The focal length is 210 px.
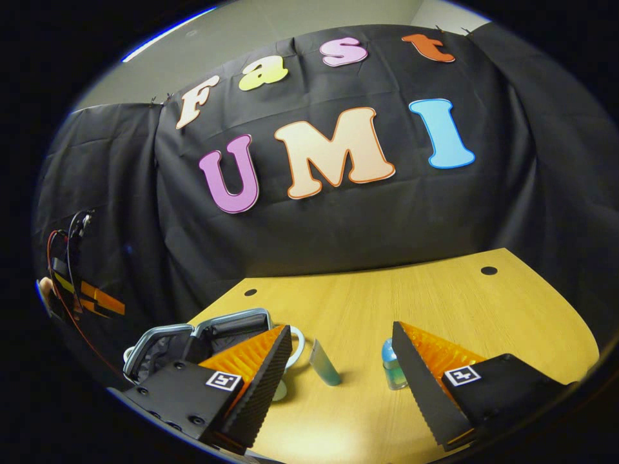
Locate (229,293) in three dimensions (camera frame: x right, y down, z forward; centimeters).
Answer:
(-33.6, 27.7, 77.6)

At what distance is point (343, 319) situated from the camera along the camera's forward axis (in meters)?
0.47

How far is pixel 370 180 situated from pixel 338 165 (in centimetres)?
11.4

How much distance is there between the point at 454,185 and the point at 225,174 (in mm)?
830

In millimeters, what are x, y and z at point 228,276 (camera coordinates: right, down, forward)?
(-386, 228, 912)

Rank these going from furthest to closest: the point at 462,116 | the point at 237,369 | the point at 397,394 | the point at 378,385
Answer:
the point at 462,116 > the point at 378,385 > the point at 397,394 > the point at 237,369

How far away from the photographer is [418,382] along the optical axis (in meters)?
0.07

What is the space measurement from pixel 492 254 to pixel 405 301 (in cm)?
43.0

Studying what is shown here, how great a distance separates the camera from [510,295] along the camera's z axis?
12.34 inches

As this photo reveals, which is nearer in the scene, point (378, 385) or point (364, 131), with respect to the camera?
point (378, 385)

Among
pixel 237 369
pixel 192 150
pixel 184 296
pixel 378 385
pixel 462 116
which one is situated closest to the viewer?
pixel 237 369

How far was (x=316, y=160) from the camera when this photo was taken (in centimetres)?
65.2

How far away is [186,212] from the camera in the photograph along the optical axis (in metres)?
0.87

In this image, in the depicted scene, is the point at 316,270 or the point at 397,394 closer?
the point at 397,394

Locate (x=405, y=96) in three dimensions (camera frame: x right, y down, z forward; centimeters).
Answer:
(30.9, -55.2, 53.2)

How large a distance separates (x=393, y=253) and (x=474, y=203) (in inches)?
14.00

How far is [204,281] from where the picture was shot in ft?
3.14

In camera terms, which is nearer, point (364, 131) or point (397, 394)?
point (397, 394)

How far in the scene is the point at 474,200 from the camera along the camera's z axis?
1.762 ft

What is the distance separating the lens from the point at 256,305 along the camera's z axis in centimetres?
64.2

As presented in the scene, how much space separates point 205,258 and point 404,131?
102.7 cm

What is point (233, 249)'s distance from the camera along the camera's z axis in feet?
2.78

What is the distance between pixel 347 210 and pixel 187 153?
31.78 inches
